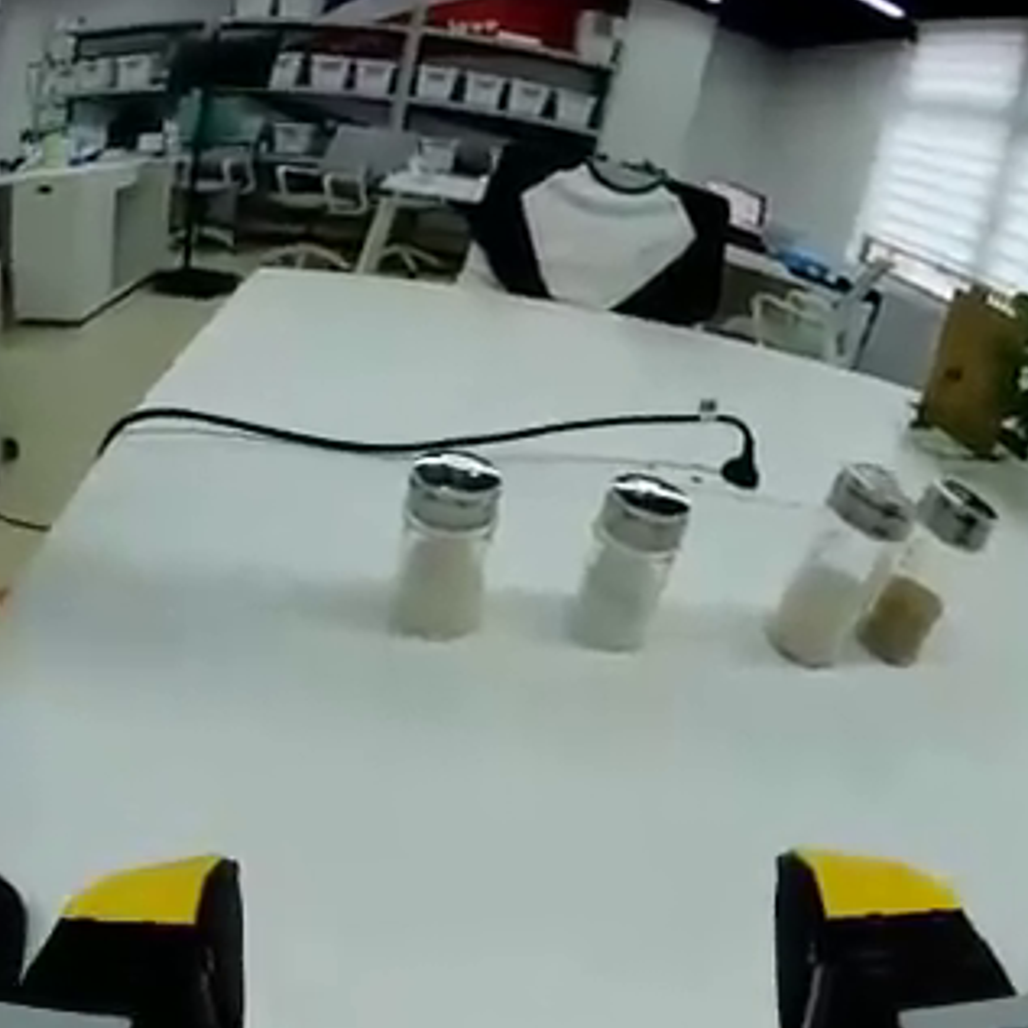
[INFO] the small seasoning bottle at (452, 488) size along longest axis (cm): 9.5
[INFO] measured depth of the jar at (841, 572) (cm): 36.7
[INFO] the small seasoning bottle at (452, 488) aperture needed (cm): 3.9
[INFO] the small seasoning bottle at (452, 488) z distance from camera (cm): 31.3
